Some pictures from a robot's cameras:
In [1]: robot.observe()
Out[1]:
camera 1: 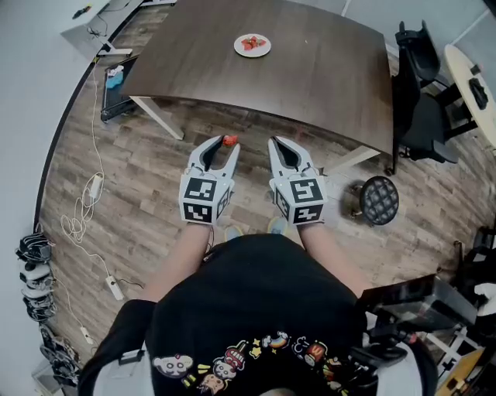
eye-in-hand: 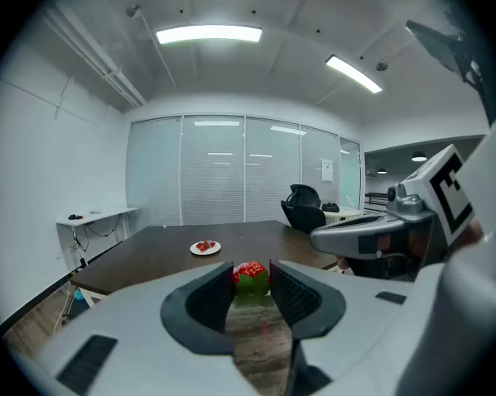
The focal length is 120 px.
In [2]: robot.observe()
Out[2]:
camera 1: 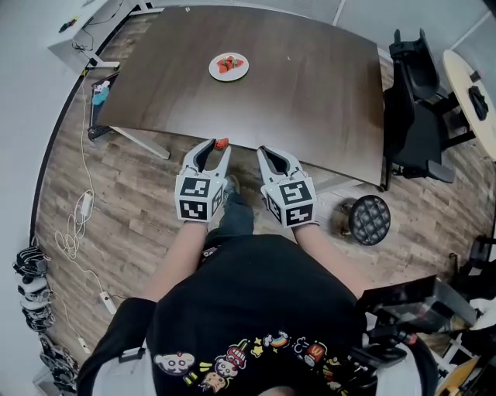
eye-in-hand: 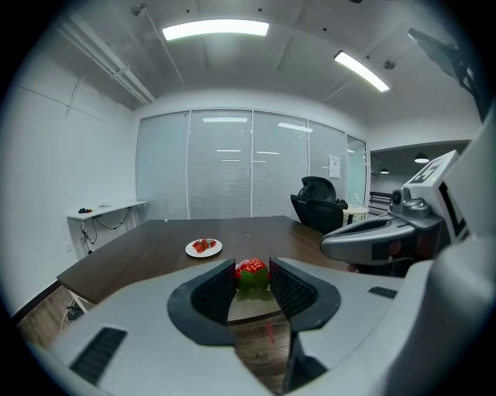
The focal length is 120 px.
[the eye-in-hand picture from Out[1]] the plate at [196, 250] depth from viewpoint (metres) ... 0.6
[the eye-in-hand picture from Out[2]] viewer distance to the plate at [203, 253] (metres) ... 0.4
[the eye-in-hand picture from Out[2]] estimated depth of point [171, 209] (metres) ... 1.8
